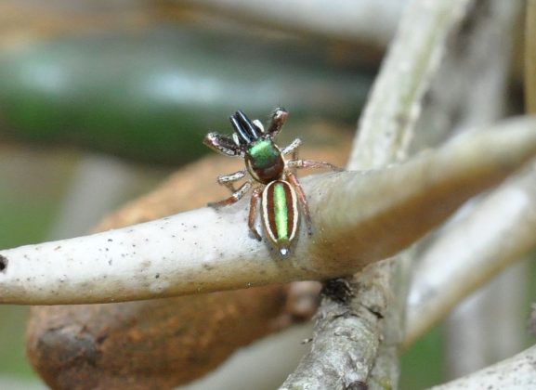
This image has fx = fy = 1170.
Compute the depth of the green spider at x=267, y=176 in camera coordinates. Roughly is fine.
0.08 meters
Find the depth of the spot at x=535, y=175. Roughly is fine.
0.10 meters
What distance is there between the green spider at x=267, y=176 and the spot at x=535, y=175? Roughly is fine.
0.03 meters
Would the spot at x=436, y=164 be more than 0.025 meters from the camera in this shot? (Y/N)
Y
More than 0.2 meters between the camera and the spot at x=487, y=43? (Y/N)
N
